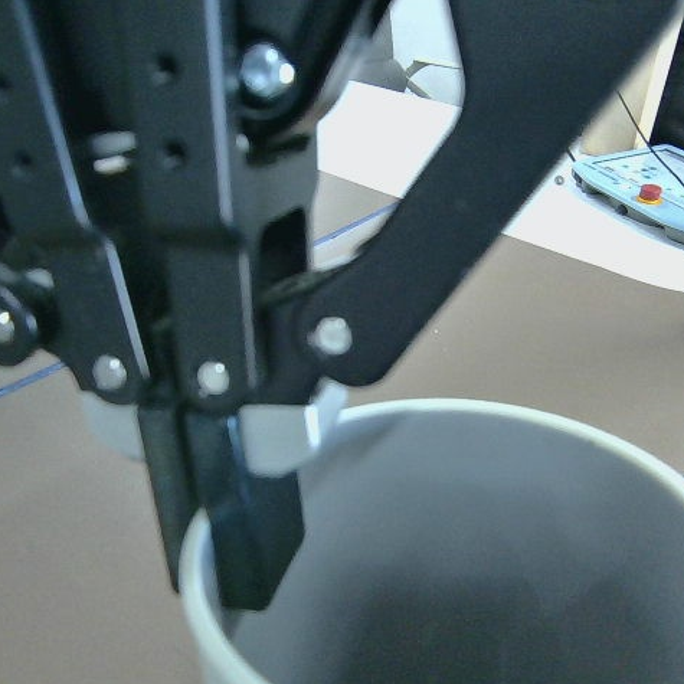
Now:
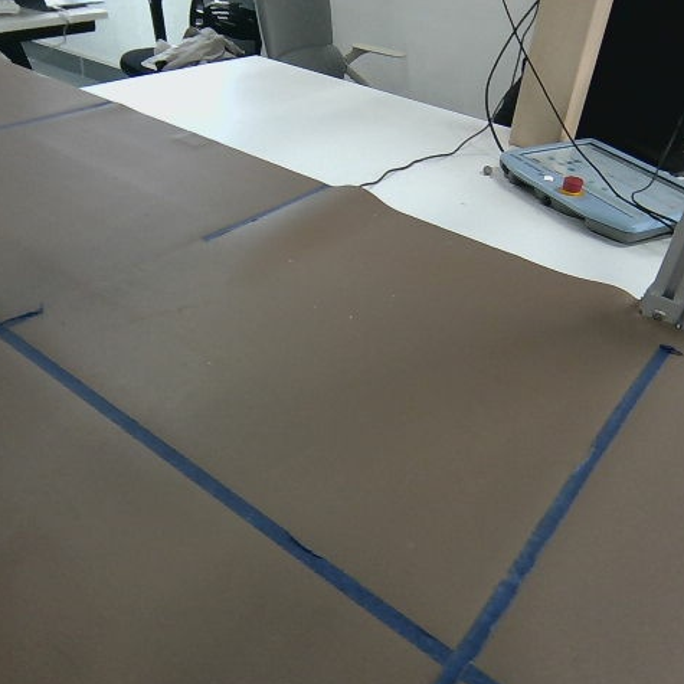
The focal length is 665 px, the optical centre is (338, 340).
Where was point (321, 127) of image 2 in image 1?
[389, 142]
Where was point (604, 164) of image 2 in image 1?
[681, 171]
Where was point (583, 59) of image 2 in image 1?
[658, 65]
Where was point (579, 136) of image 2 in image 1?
[654, 142]
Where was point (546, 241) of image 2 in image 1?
[624, 250]
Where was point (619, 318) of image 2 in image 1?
out of view
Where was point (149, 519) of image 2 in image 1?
hidden
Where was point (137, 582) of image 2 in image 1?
hidden
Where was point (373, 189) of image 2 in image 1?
hidden
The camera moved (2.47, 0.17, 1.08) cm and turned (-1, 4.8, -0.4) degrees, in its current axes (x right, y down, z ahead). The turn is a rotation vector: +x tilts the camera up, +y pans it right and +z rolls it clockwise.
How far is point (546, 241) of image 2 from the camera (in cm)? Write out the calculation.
Same point in image 1: (624, 250)
Lens distortion: small
With the camera's turn undone = (624, 250) rotated by (1, -4.8, 0.4) degrees = (561, 243)
Parallax in x = 561 - 546 = 15 px
Pixels from centre = 561 - 338 = 223 px
Depth = (focal length * move right - pixels from centre * move ahead) / parallax = (665 * 2.47 - 223 * 1.08) / 15 = (1642.55 - 240.84) / 15 = 1401.71 / 15 = 93.4 cm
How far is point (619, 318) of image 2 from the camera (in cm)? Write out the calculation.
Same point in image 1: out of view, so can't triangulate
Depth by eye ~ 57.5 cm
